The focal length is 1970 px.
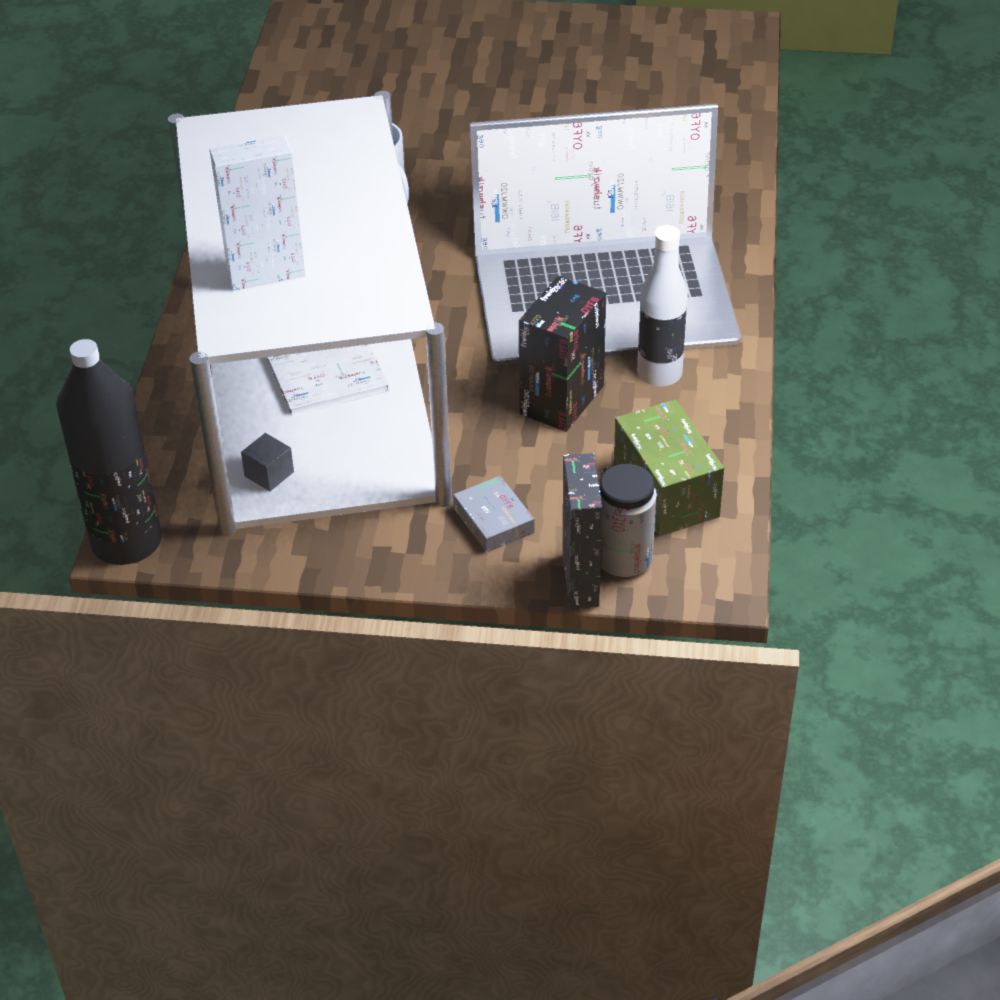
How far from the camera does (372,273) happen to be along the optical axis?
2.322 meters

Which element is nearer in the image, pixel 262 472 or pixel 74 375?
pixel 74 375

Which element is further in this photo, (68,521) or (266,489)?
(68,521)

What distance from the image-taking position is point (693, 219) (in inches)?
109.16

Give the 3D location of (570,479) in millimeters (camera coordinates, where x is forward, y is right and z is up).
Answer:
(2238, 80, 23)

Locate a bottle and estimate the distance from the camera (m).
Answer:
[662, 314], 2.506 m

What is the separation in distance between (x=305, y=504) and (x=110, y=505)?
250 mm

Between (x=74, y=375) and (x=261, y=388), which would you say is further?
(x=261, y=388)

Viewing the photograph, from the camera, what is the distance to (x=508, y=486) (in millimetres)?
2433

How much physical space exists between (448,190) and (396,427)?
1.703 ft

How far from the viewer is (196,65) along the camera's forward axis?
4.279m

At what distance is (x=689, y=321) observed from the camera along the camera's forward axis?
104.97 inches

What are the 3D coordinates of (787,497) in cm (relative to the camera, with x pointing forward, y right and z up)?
(334.0, 48.8, 0.4)

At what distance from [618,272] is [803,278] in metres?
1.089

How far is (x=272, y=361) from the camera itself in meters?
2.605

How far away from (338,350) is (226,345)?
0.394 metres

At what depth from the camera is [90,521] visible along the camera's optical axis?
234.7cm

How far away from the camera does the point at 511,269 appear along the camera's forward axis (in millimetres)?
2748
